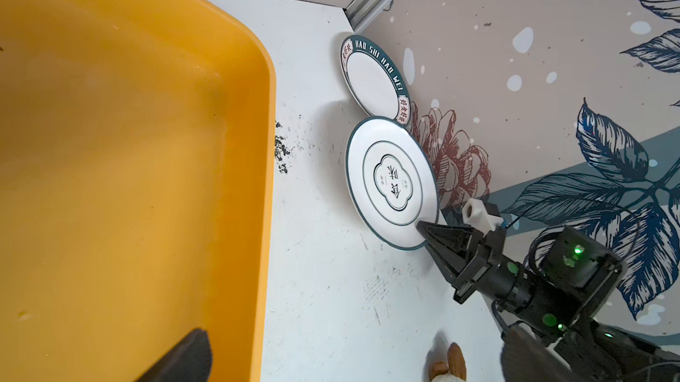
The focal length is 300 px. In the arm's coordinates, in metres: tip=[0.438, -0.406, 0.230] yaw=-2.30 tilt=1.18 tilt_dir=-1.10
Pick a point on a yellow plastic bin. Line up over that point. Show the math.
Yellow plastic bin: pixel (100, 90)
Going straight down, the gripper lands at: (164, 365)
Offset right in the image ≈ -0.106 m
Offset up in the image ≈ 0.179 m
Image right, in the arm's axes = (cos(yaw), sin(yaw)) = (cos(-2.30), sin(-2.30)) = (-0.666, -0.746)
Image up, in the arm's axes = (-sin(yaw), cos(yaw)) = (0.746, -0.666)
Move = offset right * image right + offset up * image up = -0.106 * (-0.666, -0.746) + 0.179 * (0.746, -0.666) = (0.204, -0.040) m
New position = tip + move = (0.438, -0.406) + (0.204, -0.040) = (0.642, -0.446) m
Distance to move = sqrt(0.204^2 + (-0.040)^2) = 0.208 m
Lined up before the move (within 0.02 m)? 0.208 >= 0.02, so no
